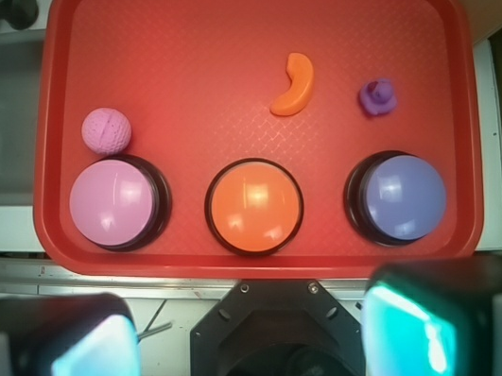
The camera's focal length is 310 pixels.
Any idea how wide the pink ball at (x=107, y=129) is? The true width of the pink ball at (x=107, y=129) is 3.9 cm.
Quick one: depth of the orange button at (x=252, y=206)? The camera sees the orange button at (x=252, y=206) at a depth of 25.0 cm.
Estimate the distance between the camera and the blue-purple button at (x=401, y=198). The blue-purple button at (x=401, y=198) lies at roughly 25.6 cm from the camera.
